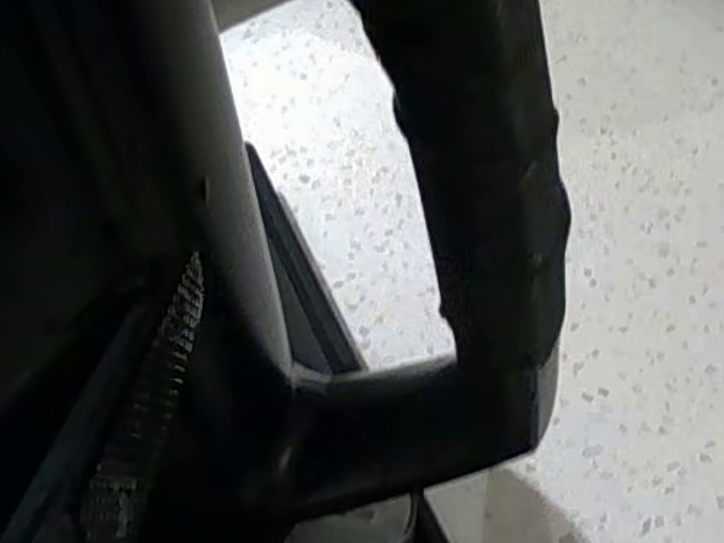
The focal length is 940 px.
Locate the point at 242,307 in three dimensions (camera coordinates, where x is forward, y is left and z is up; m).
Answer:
(0.166, 0.020, -0.007)

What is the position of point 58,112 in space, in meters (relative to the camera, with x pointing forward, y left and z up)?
(0.123, 0.037, 0.019)

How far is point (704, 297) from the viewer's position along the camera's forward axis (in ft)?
1.001

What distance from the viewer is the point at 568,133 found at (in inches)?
15.04

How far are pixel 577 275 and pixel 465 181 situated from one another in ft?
0.632

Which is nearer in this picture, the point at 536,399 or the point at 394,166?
the point at 536,399

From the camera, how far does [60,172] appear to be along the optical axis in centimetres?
12.9

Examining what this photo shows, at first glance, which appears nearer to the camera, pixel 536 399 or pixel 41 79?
pixel 41 79

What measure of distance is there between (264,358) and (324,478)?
0.091 feet

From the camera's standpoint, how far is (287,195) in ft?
1.145

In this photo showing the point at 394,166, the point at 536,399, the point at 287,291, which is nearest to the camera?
the point at 536,399

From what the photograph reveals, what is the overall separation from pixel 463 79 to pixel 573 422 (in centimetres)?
16.8

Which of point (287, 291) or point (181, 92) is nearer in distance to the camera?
point (181, 92)

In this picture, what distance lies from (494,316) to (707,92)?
11.50 inches

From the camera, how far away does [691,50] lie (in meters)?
0.429

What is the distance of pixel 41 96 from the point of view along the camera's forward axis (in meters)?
0.122

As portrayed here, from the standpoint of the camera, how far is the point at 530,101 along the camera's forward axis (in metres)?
0.130

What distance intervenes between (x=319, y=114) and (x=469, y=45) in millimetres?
267

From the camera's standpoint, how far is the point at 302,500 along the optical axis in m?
0.192

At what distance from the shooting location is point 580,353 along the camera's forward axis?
0.291 m

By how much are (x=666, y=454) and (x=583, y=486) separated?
27 millimetres

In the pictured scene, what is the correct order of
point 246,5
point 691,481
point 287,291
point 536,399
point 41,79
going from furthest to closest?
point 246,5
point 287,291
point 691,481
point 536,399
point 41,79

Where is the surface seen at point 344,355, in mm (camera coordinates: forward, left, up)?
(278, 4, -25)
